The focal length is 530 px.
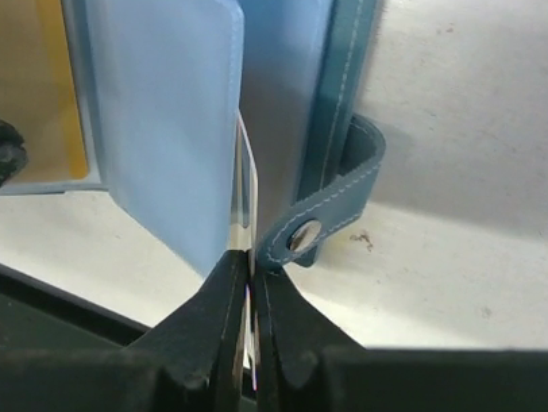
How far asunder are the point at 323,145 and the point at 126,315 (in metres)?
0.17

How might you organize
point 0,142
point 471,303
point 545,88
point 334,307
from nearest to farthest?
point 545,88 < point 0,142 < point 471,303 < point 334,307

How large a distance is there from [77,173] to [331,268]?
0.316ft

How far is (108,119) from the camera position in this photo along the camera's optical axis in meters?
0.17

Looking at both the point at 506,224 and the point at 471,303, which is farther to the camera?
the point at 471,303

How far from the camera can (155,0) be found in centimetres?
12.9

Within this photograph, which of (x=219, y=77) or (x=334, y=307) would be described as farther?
(x=334, y=307)

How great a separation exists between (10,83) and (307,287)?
12.2cm

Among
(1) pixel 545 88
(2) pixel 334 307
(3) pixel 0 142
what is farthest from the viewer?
(2) pixel 334 307

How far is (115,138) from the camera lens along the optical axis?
173 mm

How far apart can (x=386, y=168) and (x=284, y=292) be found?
61mm

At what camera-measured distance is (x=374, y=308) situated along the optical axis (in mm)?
194

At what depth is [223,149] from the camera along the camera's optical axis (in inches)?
5.45

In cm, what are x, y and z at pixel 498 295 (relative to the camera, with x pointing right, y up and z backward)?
(7.0, -2.8, -16.8)

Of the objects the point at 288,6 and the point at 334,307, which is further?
the point at 334,307

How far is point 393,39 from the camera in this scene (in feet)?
0.42

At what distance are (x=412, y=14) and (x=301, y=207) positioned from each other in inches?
2.04

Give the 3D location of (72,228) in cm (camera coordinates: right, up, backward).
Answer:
(-9.1, -1.0, -23.7)

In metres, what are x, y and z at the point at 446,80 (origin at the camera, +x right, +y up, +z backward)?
(0.042, 0.031, -0.131)

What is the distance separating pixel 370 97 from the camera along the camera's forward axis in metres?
0.14

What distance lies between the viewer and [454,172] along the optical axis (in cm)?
14.6

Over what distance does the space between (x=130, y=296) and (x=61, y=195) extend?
61 millimetres

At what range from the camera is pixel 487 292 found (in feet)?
0.55
